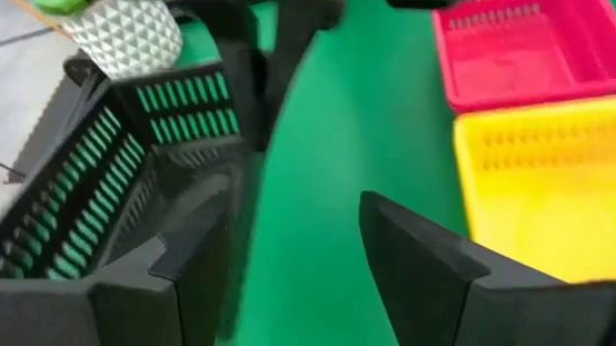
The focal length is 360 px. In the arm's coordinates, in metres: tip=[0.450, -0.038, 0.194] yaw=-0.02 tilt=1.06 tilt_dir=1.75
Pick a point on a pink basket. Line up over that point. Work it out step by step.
Pink basket: at (527, 36)
Where the gripper would land: (371, 340)
Error right in the image ≈ 0.190 m
Error up in the image ≈ 0.242 m
Image right, in the arm's axes = (cos(yaw), sin(yaw)) = (cos(-0.02), sin(-0.02)) = (1.000, -0.020)
Image up, in the arm's axes = (-sin(yaw), cos(yaw)) = (0.020, 1.000)
Move = error right · image right + error up · image up = 0.190 · (1.000, -0.020) + 0.242 · (0.020, 1.000) = (0.195, 0.238) m
New position = tip + move = (0.450, -0.038) + (0.195, 0.238) = (0.645, 0.200) m
Length of the move = √(0.195² + 0.238²) = 0.308 m
Lined up to begin with (within 0.02 m)? 0.308 ≥ 0.02, so no
